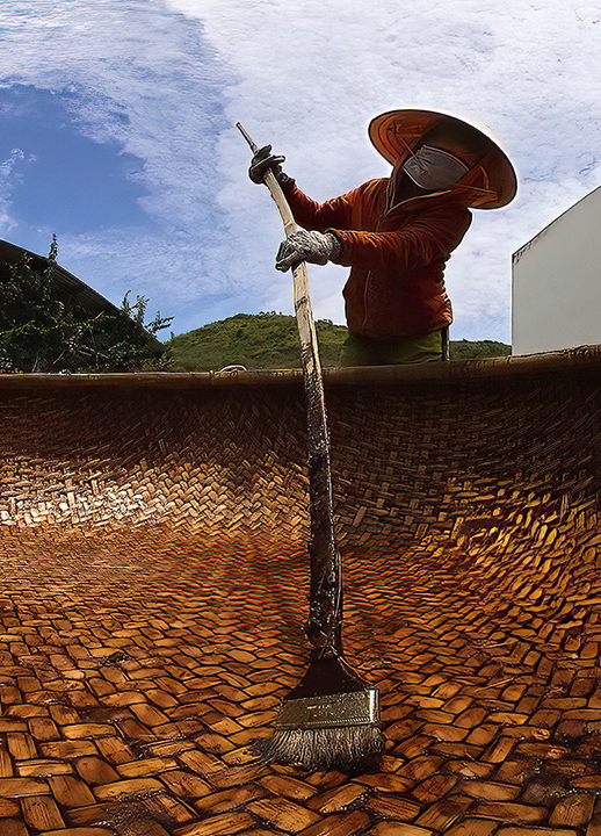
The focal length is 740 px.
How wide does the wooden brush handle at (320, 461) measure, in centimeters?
about 4 cm
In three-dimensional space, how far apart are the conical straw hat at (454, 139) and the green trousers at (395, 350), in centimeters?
about 66 cm
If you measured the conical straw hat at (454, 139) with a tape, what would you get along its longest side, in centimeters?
about 47 cm
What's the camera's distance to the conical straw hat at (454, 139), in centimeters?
about 217 cm
